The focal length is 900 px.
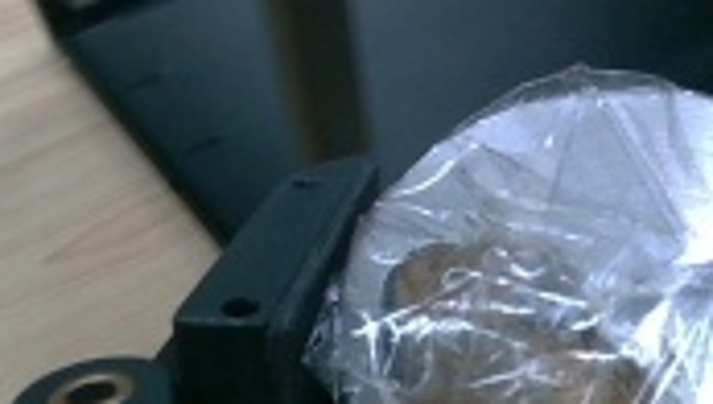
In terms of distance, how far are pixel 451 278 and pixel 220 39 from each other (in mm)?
294

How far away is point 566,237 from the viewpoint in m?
0.074

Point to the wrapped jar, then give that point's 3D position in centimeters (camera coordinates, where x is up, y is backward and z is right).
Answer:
(669, 373), at (-1.3, -6.5, 2.3)

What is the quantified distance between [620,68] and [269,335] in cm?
27.6

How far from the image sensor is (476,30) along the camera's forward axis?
13.56 inches

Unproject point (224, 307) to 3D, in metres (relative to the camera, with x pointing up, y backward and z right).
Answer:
(-0.008, -0.075, -0.010)

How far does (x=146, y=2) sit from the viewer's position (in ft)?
1.236

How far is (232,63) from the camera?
343 millimetres

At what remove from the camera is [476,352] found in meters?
0.069

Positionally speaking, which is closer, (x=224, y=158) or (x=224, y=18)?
(x=224, y=158)

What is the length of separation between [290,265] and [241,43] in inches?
11.09

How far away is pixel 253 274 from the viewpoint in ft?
0.261

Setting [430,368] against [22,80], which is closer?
[430,368]

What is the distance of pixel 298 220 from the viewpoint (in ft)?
0.289

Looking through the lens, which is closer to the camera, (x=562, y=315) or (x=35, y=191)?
(x=562, y=315)

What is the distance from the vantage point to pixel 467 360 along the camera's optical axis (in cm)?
6.9

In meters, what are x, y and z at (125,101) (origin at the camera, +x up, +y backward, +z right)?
(0.036, -0.332, -0.078)

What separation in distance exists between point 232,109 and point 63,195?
62 millimetres
